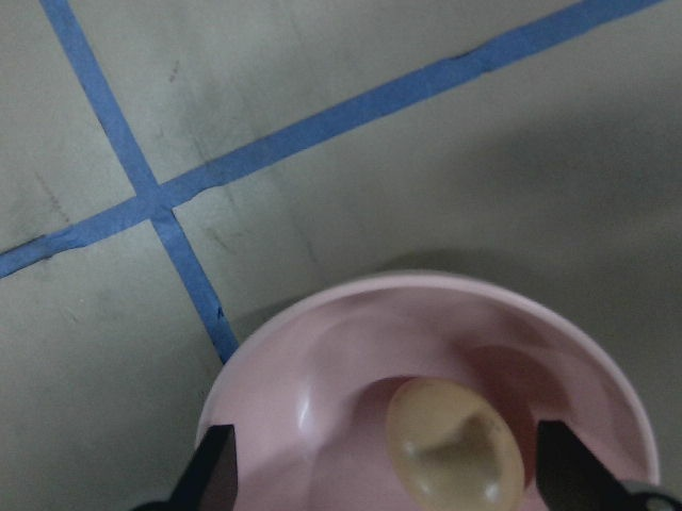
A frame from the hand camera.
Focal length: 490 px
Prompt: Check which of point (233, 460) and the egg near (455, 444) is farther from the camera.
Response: The egg near (455, 444)

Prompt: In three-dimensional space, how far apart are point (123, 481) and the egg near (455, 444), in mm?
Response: 160 mm

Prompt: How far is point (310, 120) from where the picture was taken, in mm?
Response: 180 mm

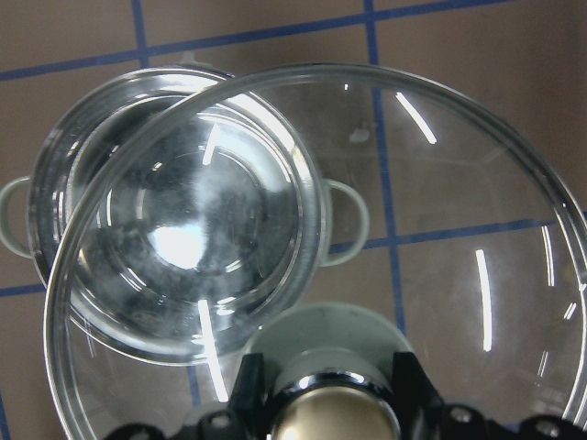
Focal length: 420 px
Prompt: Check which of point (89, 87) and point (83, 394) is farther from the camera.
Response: Point (89, 87)

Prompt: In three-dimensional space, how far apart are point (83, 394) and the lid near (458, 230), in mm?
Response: 379 mm

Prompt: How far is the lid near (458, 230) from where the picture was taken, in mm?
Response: 454 mm

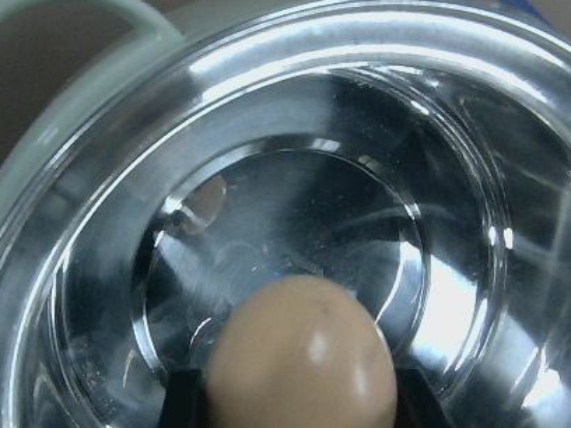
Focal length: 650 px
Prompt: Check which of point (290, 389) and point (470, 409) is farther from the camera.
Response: Point (470, 409)

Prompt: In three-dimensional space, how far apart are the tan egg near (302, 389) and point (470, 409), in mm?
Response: 179 mm

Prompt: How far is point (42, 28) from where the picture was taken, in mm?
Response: 267 mm

